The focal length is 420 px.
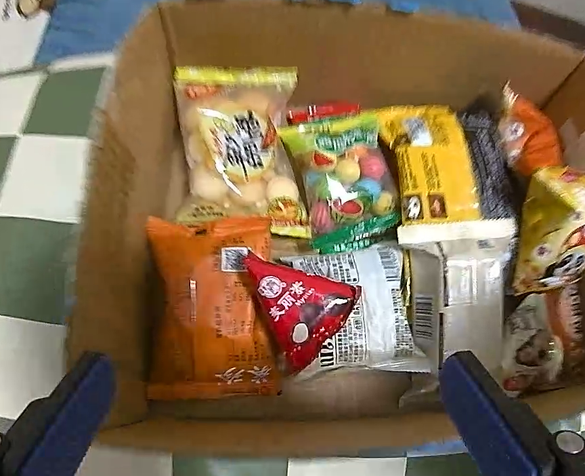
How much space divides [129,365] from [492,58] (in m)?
0.320

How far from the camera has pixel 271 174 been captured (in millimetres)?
273

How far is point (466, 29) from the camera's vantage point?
0.797ft

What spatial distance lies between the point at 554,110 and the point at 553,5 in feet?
6.089

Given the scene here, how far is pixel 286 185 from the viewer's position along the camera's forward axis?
0.898ft

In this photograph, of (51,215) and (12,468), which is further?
(51,215)

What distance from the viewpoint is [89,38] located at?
0.752 meters

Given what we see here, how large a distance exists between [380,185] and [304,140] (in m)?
0.060

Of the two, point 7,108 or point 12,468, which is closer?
point 12,468

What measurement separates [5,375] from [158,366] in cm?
11.8

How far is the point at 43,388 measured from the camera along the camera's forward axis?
0.233 m

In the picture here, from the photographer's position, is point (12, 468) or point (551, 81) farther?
point (551, 81)

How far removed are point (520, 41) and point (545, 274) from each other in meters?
0.167

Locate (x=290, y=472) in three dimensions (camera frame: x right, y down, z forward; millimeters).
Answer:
(0, 153, 243)

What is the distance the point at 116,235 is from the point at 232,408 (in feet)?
0.415

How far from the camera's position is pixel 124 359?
8.17 inches

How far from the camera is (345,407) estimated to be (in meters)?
0.254

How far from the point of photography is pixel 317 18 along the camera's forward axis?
0.789 ft

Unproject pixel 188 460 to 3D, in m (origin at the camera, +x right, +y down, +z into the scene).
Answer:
(-0.067, 0.145, 0.239)

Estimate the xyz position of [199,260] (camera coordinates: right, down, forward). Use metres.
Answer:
(-0.054, 0.013, 0.240)

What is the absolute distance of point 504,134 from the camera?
278 mm
